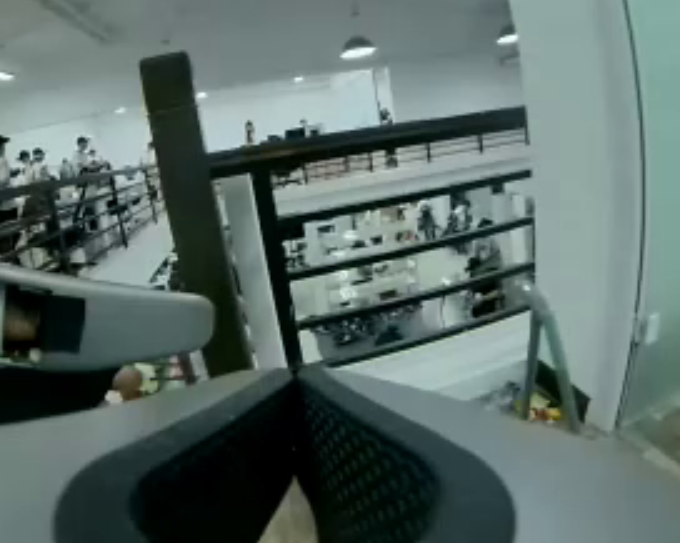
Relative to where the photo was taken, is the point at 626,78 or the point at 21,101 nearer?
the point at 626,78

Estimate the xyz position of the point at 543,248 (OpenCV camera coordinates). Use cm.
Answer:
(67.1, -5.4, 118.9)

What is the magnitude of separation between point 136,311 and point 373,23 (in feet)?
19.582

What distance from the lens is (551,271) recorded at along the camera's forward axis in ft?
3.868

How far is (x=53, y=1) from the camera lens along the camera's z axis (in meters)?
2.931

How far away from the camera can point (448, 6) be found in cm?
485.1

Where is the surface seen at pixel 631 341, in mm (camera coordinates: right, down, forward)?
(815, 229, 958)

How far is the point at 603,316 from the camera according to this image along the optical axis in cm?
100.4

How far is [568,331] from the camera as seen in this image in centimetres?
116.2

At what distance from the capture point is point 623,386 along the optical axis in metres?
1.009

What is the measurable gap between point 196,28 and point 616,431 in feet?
19.202

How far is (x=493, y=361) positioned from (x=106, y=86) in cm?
578.0

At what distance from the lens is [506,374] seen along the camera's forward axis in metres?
1.374

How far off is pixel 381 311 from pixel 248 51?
484.3cm

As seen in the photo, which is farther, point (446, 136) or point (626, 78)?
point (446, 136)

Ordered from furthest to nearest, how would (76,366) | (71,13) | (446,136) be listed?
(71,13)
(446,136)
(76,366)

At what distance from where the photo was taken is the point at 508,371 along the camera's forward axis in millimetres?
1373
